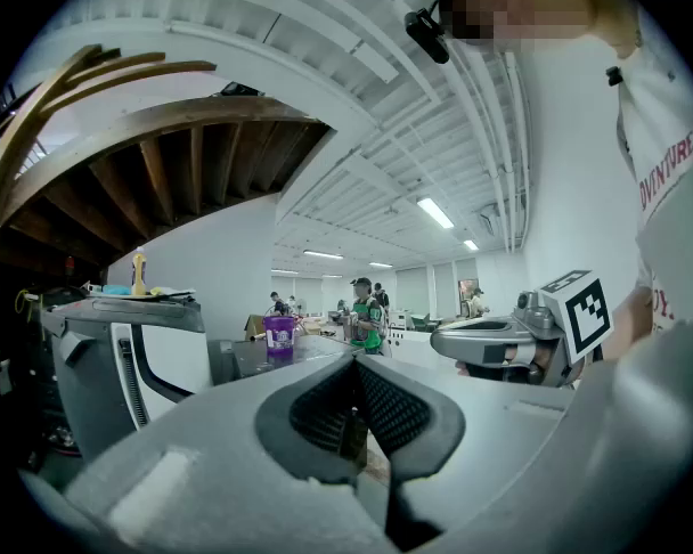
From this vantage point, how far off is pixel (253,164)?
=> Pixel (253,164) sits about 124 centimeters away.
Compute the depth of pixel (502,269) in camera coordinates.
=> It's roughly 405 centimeters from the lens.
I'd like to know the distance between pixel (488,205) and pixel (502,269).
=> Around 291 centimeters.
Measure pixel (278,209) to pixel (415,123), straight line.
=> I'd say 199 centimeters.
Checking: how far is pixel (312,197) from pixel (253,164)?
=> Around 129 centimeters.
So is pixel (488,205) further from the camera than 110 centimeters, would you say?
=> yes
